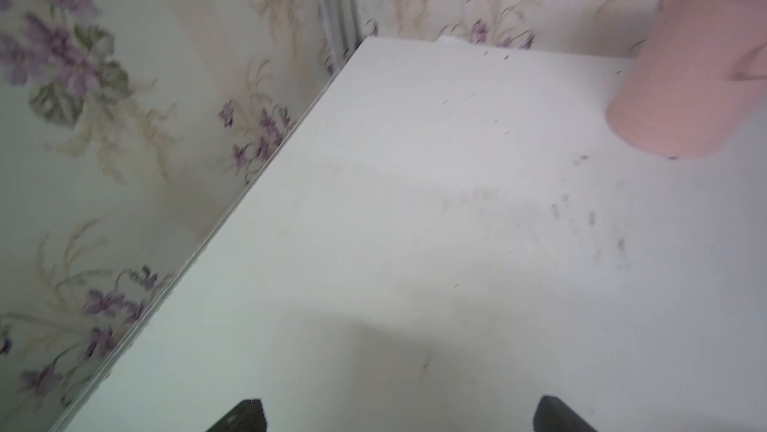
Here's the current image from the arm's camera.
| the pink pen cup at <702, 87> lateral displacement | right by 0.21 metres |
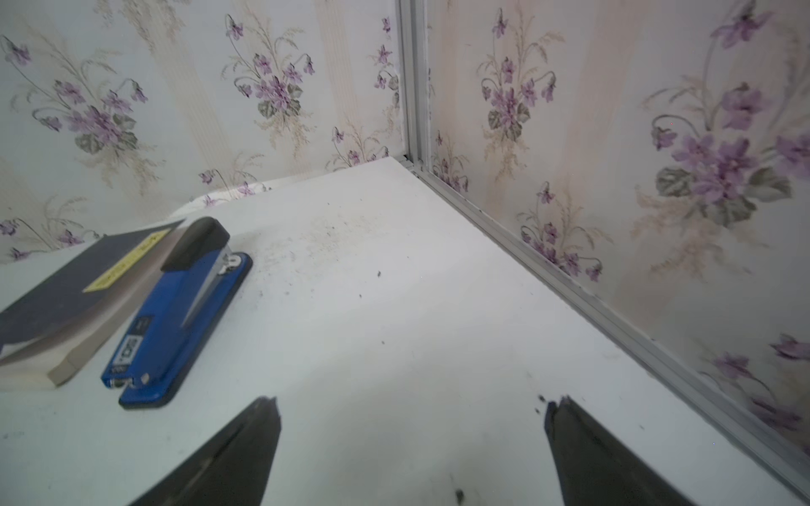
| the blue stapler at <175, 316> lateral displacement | left by 0.19 metres |
